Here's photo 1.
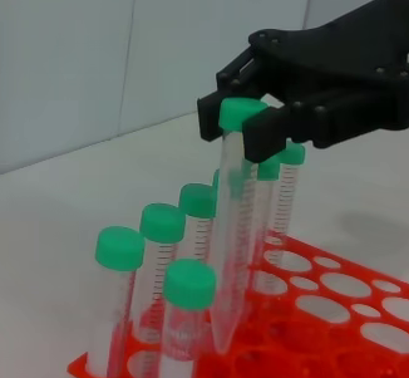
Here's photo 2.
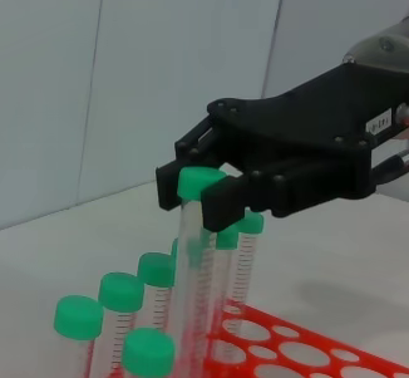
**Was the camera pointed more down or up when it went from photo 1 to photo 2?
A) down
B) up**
B)

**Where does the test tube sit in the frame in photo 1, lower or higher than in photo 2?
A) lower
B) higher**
B)

